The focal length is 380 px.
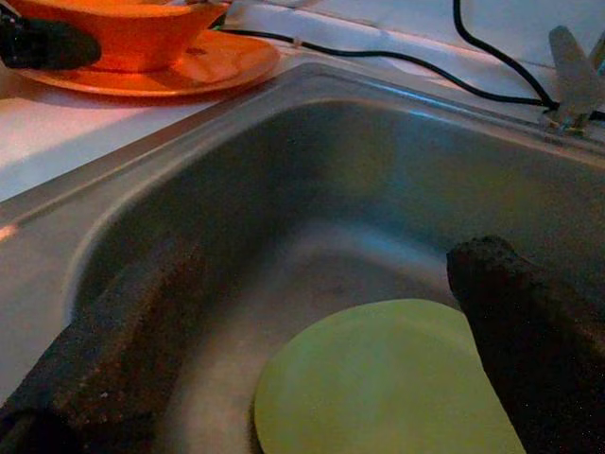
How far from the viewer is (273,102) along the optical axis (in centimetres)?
31.5

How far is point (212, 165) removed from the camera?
0.249 m

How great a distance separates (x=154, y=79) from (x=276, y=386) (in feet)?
0.845

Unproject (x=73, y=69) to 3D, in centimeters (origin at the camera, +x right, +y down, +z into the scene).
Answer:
(-15.4, -10.6, 25.6)

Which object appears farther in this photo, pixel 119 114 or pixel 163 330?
pixel 119 114

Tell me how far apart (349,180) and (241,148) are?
0.473ft

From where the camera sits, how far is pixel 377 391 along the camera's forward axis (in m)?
0.298

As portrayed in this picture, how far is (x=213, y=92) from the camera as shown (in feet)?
1.005

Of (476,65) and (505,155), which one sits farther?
(476,65)

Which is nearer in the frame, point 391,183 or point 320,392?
point 320,392

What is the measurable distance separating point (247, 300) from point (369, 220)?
0.524ft

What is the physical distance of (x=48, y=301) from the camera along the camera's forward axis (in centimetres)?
13.6

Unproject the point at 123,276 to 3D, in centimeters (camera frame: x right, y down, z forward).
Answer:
(-3.6, 1.0, 7.6)

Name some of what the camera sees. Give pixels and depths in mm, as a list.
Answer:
- green plate [379,379]: 307 mm

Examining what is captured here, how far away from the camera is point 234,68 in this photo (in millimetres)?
334

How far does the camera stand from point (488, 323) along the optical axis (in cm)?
8.6

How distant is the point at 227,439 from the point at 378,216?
0.254 meters

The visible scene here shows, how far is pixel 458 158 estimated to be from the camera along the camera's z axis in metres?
0.353
